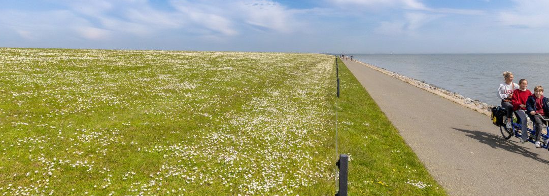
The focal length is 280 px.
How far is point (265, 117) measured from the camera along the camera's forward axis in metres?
17.4

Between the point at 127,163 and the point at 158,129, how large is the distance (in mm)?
3926

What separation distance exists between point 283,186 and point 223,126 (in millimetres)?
7216

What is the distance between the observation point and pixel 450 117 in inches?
723

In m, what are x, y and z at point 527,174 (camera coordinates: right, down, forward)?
(9.27, 2.83, 9.00)

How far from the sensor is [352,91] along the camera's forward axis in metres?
29.5

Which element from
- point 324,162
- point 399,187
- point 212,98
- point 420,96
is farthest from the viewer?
point 420,96

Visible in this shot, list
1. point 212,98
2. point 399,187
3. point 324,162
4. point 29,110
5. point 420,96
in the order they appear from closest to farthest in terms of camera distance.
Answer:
point 399,187
point 324,162
point 29,110
point 212,98
point 420,96

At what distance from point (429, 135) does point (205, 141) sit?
11.6 m

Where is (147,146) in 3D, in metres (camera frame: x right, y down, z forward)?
(-5.16, 2.03, 12.31)

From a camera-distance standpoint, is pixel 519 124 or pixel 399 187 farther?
pixel 519 124

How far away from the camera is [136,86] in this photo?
2507 centimetres

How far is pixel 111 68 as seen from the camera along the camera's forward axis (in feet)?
114

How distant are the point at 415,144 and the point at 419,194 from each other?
533cm

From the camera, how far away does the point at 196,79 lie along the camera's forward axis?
3206 cm

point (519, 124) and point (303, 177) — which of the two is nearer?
point (303, 177)

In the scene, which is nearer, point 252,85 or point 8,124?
point 8,124

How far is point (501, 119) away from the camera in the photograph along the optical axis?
1311 cm

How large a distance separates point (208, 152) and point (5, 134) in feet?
26.8

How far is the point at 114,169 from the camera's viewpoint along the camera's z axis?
10.3 metres

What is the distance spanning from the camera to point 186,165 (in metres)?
10.6

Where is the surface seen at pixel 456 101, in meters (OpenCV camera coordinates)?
(18.26, 0.31, 25.49)

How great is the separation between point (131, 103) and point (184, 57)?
45.7 m
